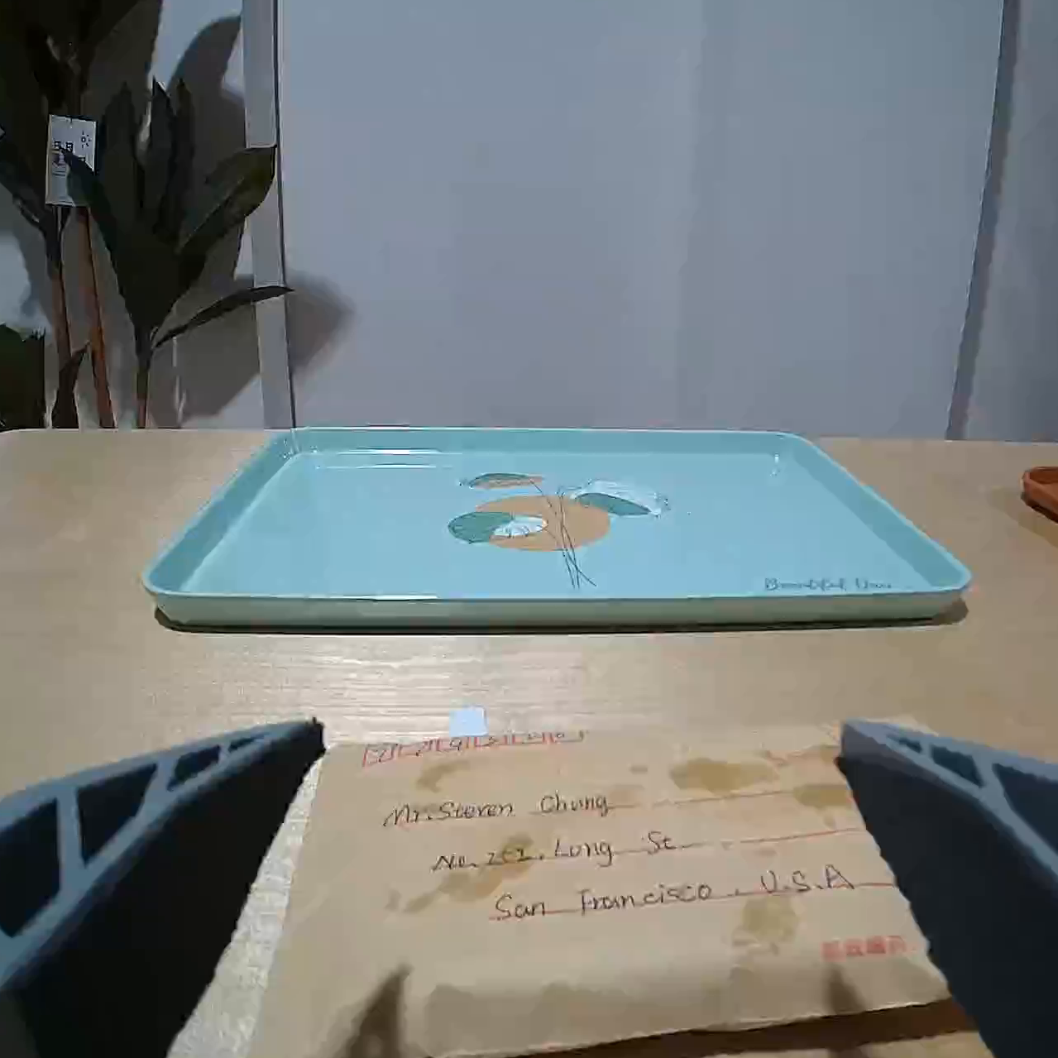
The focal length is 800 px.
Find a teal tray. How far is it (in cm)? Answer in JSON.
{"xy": [347, 526], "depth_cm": 39.5}
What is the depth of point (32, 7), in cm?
93.7
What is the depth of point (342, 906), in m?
0.168
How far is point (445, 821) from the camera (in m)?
0.184
